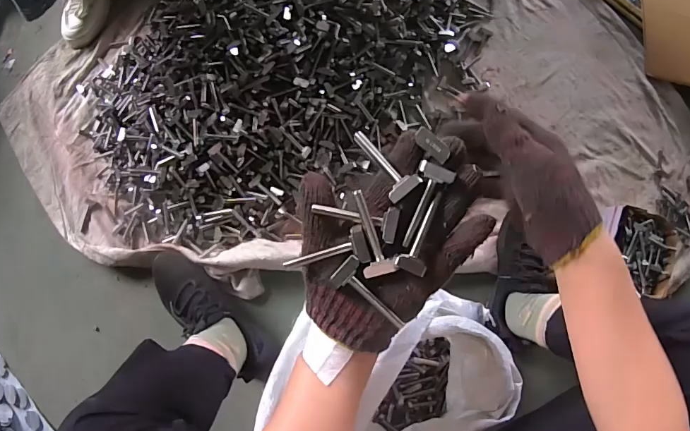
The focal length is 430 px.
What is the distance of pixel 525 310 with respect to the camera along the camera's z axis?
1.843 ft

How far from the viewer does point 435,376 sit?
1.805 feet

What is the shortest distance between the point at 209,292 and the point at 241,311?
64 mm

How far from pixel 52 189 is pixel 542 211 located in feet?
2.61

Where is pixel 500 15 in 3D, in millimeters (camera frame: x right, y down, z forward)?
(280, -396, 730)

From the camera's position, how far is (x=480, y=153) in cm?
35.6

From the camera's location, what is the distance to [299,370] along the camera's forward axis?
0.32 m

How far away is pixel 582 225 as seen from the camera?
0.27 m

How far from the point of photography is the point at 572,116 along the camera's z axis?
0.72 metres

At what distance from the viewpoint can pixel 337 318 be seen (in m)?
0.30

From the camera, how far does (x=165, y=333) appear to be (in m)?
0.64

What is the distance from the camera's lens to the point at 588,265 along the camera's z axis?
269 millimetres

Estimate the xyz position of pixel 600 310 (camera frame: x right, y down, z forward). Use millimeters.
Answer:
(182, 63, 265)

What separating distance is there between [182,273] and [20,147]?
0.49 meters

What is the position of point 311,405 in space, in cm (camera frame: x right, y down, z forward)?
(-2.7, 13.6, 29.2)
